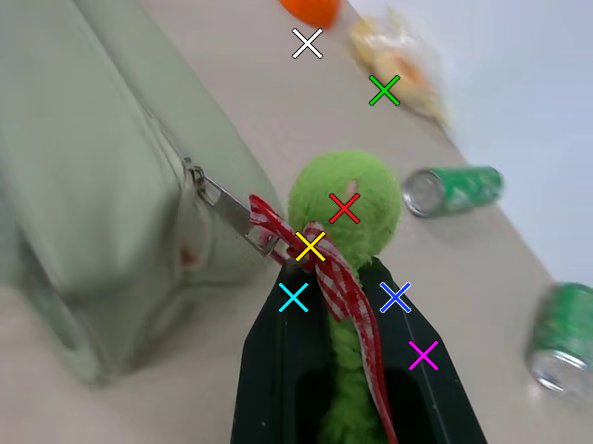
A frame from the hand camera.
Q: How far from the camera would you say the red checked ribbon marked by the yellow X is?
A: 7.5 cm
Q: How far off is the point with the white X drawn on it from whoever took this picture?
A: 53.0 cm
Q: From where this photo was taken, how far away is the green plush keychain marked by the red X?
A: 7.7 cm
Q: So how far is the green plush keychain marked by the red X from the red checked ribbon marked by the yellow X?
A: 1.1 cm
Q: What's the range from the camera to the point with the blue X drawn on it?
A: 7.1 cm
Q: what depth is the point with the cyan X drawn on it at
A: 7.0 cm
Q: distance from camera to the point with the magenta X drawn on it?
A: 6.2 cm
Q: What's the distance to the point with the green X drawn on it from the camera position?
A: 55.9 cm
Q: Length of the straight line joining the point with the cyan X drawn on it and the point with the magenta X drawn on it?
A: 2.5 cm
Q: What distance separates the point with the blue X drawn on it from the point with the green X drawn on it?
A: 54.9 cm
